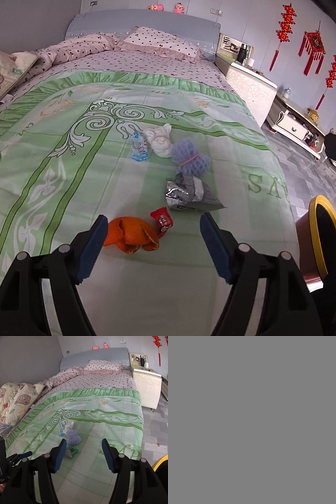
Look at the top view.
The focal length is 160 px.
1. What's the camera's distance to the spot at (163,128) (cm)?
30.7 cm
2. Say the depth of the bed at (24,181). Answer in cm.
19.3 cm
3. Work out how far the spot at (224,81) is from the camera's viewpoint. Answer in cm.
85.9 cm
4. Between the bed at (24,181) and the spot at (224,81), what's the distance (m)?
1.073 m
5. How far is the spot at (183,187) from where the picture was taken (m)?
0.212 m
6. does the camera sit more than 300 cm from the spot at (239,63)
no
